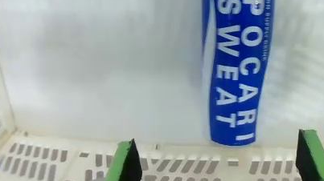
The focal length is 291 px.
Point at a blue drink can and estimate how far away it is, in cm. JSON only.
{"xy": [236, 70], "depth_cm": 20.2}
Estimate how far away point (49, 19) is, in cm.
23.9
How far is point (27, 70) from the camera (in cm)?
26.0
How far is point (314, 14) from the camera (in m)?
0.23
